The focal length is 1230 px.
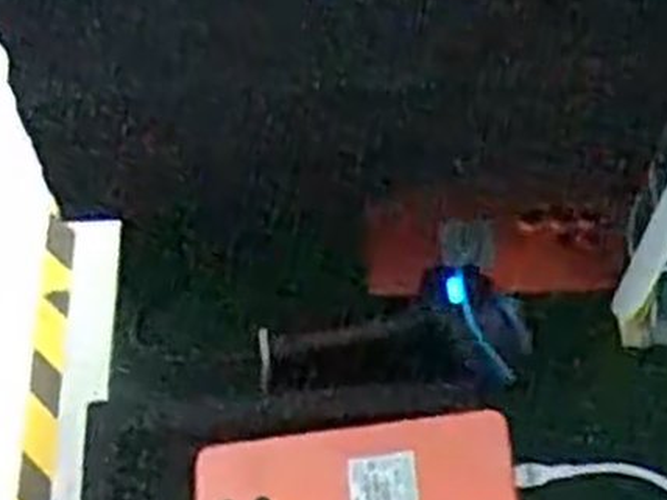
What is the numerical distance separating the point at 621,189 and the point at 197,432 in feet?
1.198

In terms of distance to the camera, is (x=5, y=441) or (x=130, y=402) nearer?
(x=130, y=402)

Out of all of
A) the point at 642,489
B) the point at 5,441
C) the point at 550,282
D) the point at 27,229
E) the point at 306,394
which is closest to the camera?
the point at 642,489

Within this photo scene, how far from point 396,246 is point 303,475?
30.0 cm

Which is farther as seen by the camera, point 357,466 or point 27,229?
point 27,229

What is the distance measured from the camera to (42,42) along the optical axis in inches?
26.18

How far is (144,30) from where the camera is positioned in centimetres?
63.9

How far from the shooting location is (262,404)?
2.422ft

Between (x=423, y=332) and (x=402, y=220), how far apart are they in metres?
0.181

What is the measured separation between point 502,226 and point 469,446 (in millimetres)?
287

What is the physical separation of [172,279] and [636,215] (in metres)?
0.336

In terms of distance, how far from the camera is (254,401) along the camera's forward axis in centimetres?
74.1

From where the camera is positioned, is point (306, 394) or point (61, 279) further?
point (61, 279)

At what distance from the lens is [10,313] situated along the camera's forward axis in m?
2.172

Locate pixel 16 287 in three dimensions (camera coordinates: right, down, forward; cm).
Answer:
(-55.7, 6.6, 215.3)

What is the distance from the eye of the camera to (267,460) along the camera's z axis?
687 mm

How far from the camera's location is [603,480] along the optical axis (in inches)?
25.75

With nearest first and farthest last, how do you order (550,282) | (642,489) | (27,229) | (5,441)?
(642,489)
(550,282)
(5,441)
(27,229)

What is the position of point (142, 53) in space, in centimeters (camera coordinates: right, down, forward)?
(-10.1, -10.4, 65.3)

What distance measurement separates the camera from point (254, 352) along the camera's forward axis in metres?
0.759

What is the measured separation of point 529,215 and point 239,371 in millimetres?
281

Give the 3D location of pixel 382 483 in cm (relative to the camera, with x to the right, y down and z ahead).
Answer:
(2.7, 12.8, 67.0)

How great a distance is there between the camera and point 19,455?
1.666 m
